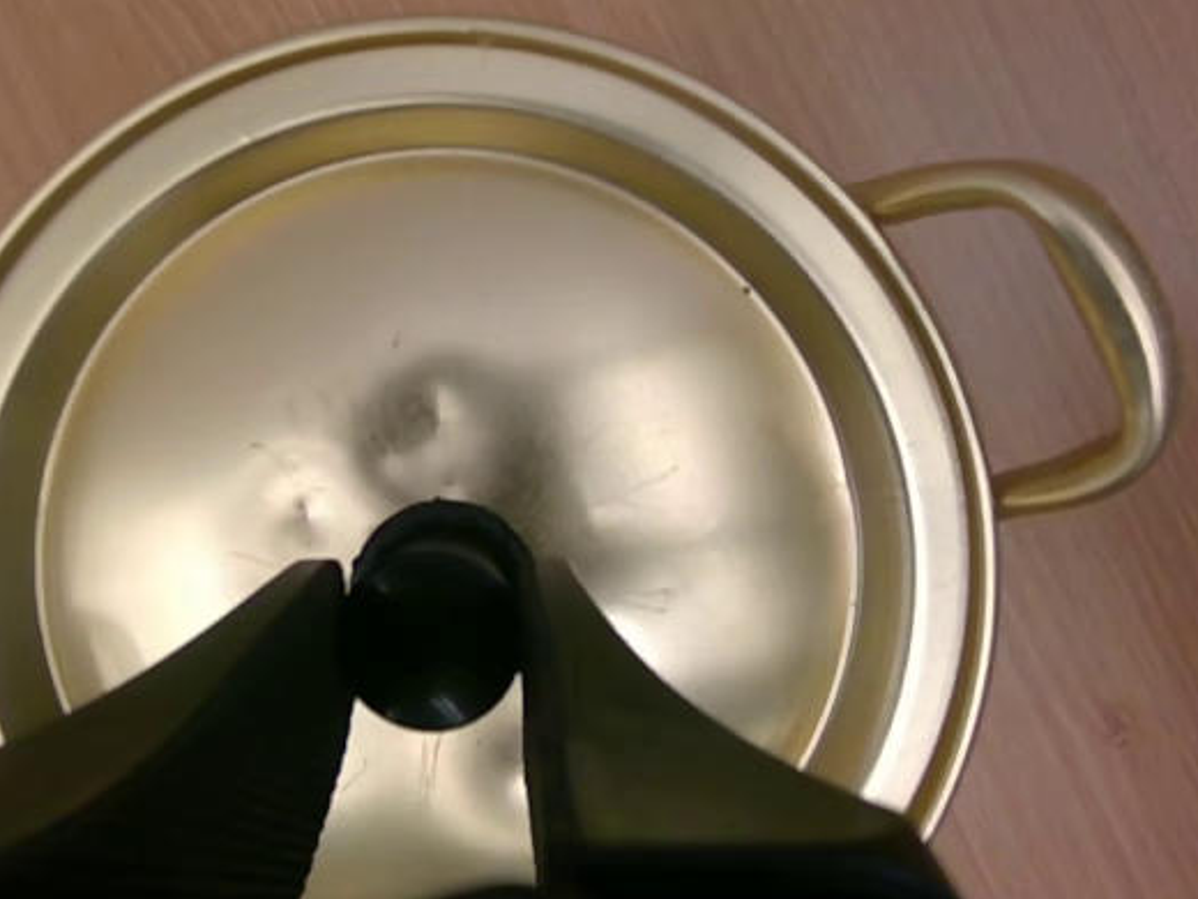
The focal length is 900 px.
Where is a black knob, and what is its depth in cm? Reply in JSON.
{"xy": [434, 630], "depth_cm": 11.7}
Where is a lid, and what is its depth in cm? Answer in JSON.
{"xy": [471, 369], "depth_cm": 14.6}
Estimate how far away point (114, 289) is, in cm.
14.5
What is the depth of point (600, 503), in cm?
14.7
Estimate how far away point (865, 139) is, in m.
0.204
